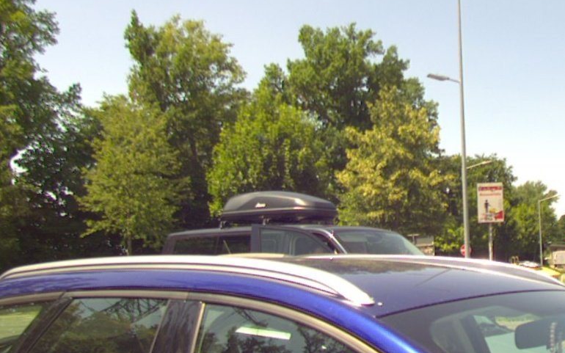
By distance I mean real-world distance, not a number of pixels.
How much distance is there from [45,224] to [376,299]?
3885 cm

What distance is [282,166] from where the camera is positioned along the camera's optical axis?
116 feet

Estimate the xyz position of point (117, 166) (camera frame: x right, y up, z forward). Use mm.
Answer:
(-6808, 364, 31767)

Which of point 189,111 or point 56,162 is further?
point 189,111

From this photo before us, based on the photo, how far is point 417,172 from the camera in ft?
74.8

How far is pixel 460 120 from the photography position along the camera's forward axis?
1062 inches

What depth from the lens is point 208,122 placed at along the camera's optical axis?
53.2 m

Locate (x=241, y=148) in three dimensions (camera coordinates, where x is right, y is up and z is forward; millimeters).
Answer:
(-1855, 1252, 35918)

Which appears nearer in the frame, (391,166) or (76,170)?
(391,166)

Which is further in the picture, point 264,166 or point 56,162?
point 56,162

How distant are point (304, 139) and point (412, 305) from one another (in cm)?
3431

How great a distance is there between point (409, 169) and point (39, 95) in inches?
873

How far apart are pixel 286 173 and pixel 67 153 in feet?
46.5

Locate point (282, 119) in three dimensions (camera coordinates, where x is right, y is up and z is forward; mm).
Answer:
(75, 2636, 36002)

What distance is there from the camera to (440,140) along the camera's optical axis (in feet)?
78.5

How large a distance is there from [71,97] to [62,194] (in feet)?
18.0

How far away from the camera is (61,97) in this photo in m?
45.6

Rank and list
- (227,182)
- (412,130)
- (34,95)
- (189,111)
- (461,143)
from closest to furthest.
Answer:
1. (412,130)
2. (461,143)
3. (227,182)
4. (34,95)
5. (189,111)

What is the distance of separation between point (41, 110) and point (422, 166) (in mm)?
26963

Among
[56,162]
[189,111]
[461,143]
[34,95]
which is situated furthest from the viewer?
[189,111]

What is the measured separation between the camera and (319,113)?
241 feet

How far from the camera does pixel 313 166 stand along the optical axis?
36.2m

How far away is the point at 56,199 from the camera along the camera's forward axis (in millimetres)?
41572
